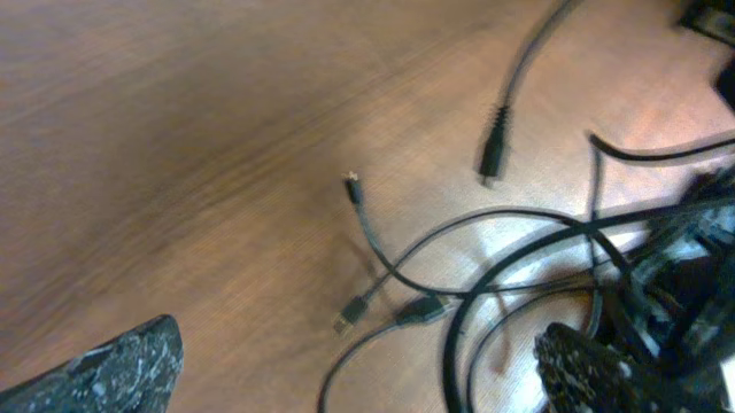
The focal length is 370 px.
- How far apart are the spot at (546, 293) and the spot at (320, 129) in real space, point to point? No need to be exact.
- 274 mm
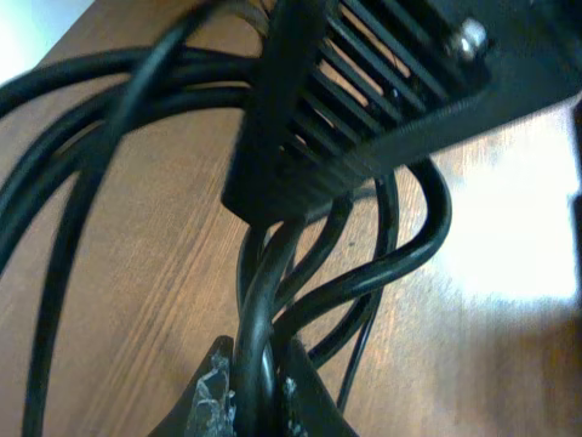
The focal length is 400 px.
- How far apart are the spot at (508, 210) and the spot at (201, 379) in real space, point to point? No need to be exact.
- 348 mm
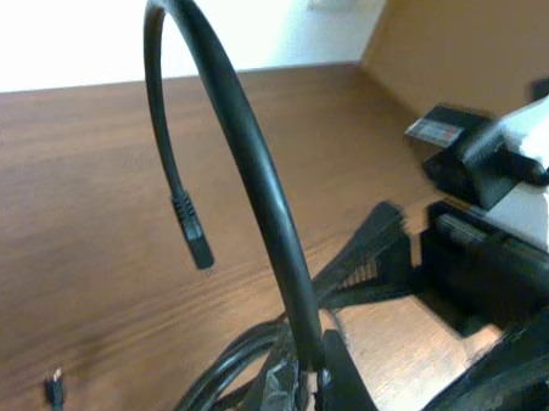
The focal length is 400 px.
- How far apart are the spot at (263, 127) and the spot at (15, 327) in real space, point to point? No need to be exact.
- 456 mm
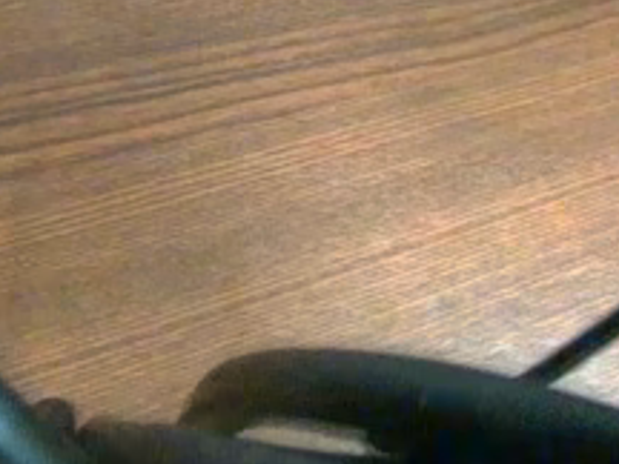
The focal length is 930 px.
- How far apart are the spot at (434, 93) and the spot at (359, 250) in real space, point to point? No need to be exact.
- 85 mm
